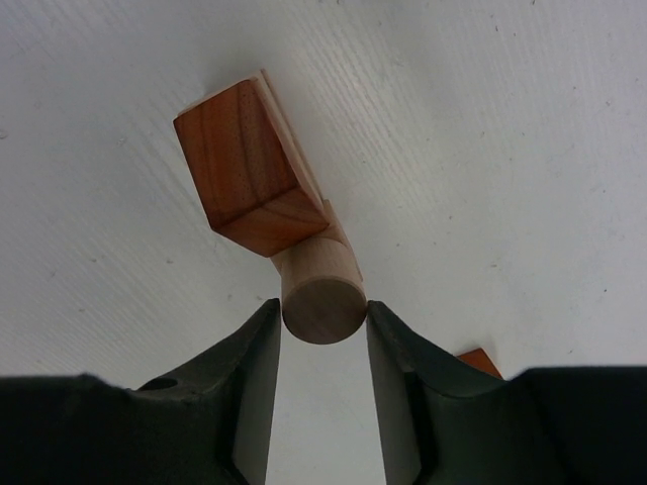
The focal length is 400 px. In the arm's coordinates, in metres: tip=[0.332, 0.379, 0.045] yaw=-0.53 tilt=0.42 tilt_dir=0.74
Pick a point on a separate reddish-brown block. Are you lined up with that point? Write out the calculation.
Separate reddish-brown block: pixel (257, 191)
Going straight down, the gripper lands at: (327, 296)
Gap right in the picture: about -0.022 m
Gap up in the picture: about 0.046 m
Picture right, in the arm's axes = (cos(yaw), sin(yaw)) = (cos(-0.53), sin(-0.53)) = (0.863, -0.506)
Picture up, in the arm's axes = (-sin(yaw), cos(yaw)) = (0.506, 0.863)
Move = gap right * picture right + gap up * picture up = -0.022 * (0.863, -0.506) + 0.046 * (0.506, 0.863) = (0.004, 0.051) m
Target = tip + move = (0.332, 0.379) + (0.004, 0.051) = (0.336, 0.430) m
Length of the move = sqrt(0.004^2 + 0.051^2) = 0.051 m
Lined up (within 0.02 m)? 0.051 >= 0.02, so no
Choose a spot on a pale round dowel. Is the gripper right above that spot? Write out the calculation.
Pale round dowel: pixel (325, 300)
Going straight down, the gripper lands at: (327, 296)
Gap right in the picture: about -0.003 m
Gap up in the picture: about 0.007 m
Picture right, in the arm's axes = (cos(yaw), sin(yaw)) = (cos(-0.53), sin(-0.53)) = (0.863, -0.506)
Picture up, in the arm's axes = (-sin(yaw), cos(yaw)) = (0.506, 0.863)
Move = gap right * picture right + gap up * picture up = -0.003 * (0.863, -0.506) + 0.007 * (0.506, 0.863) = (0.001, 0.008) m
Target = tip + move = (0.332, 0.379) + (0.001, 0.008) = (0.333, 0.387) m
Length of the move = sqrt(0.001^2 + 0.008^2) = 0.008 m
Lined up (within 0.02 m)? 0.008 < 0.02, so yes
